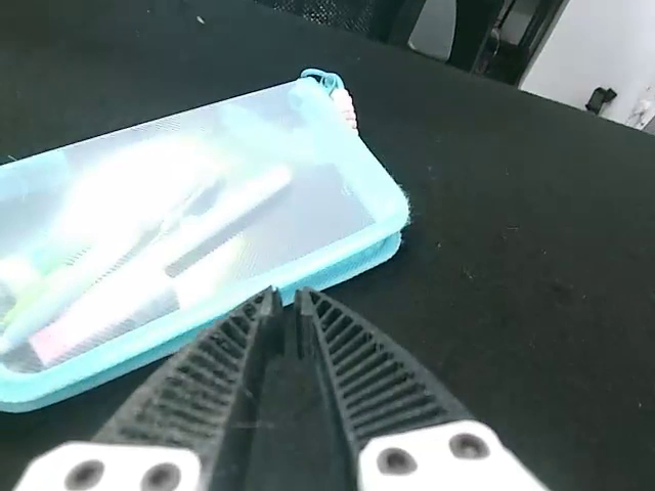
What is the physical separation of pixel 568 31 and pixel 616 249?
4.243ft

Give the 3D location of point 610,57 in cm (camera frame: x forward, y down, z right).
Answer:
(130.8, -51.3, 81.3)

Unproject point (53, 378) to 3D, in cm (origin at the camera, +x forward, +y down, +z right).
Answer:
(19.4, 5.8, -11.2)

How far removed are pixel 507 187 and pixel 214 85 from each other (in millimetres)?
235

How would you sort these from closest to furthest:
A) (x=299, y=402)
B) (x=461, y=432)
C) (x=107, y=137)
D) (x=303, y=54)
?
(x=461, y=432) < (x=299, y=402) < (x=107, y=137) < (x=303, y=54)

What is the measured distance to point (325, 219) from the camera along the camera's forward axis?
0.949 ft

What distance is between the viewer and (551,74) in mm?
1423

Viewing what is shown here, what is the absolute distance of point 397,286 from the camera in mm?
261

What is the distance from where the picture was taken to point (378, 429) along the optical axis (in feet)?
0.298

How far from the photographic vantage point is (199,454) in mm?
82

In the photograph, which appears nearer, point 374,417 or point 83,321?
point 374,417

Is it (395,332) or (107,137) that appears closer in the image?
(395,332)

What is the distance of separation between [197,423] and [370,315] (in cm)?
16.5

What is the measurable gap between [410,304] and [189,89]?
0.237 meters

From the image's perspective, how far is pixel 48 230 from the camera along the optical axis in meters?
0.259

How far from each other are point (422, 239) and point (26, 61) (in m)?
0.324

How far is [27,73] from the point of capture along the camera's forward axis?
344mm

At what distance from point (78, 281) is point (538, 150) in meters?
0.335

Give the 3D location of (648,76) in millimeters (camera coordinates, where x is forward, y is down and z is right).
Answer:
(1278, -453, 902)

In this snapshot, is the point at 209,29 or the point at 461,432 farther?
the point at 209,29

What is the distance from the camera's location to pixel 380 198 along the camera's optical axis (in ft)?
0.964

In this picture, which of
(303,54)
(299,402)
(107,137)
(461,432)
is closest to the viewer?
(461,432)

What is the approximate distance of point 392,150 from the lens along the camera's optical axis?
1.127ft
